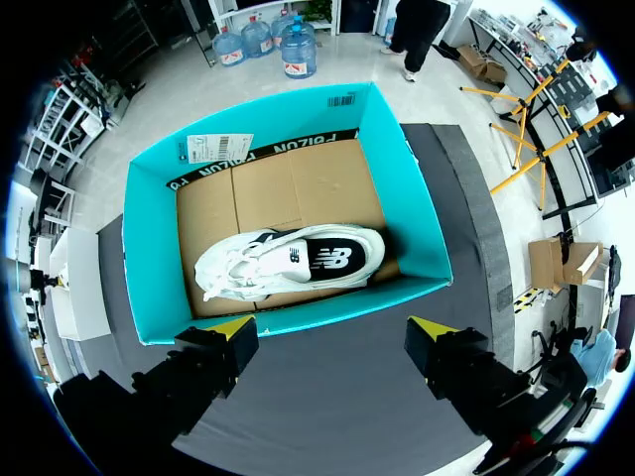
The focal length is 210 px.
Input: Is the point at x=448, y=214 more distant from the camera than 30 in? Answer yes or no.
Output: no
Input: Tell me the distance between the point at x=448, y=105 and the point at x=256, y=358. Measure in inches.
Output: 82.3
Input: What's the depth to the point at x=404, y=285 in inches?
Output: 10.1
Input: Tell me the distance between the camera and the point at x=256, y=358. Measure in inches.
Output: 12.5
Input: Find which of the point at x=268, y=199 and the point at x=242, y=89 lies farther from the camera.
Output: point at x=242, y=89
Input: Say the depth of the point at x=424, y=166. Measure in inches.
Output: 14.9
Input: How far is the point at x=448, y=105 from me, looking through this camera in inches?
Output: 51.9
